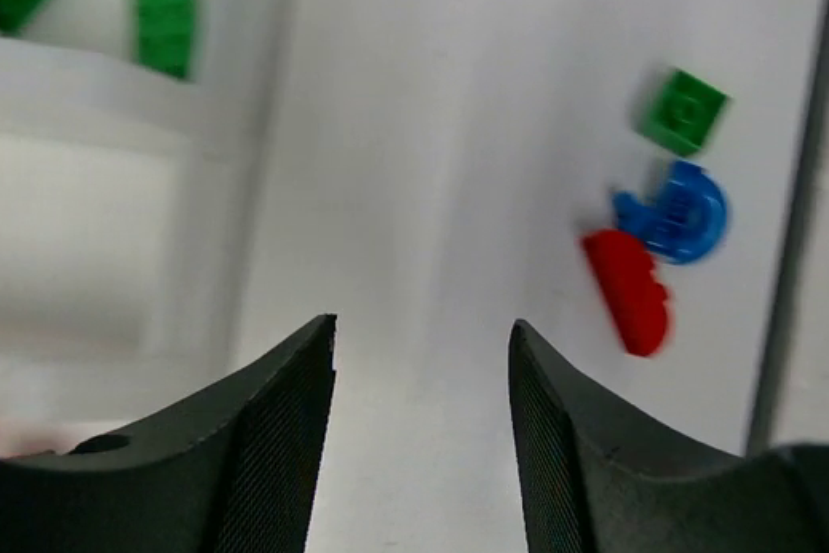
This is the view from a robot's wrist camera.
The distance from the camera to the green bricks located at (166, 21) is 12 inches.
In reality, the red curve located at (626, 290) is 1 inch wide.
